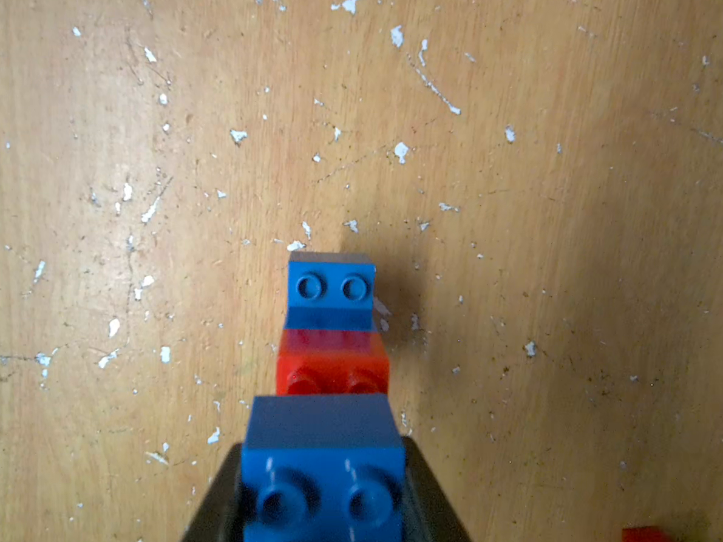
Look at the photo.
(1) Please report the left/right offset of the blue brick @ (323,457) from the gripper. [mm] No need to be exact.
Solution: right 2 millimeters
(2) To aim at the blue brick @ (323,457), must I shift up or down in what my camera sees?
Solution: up
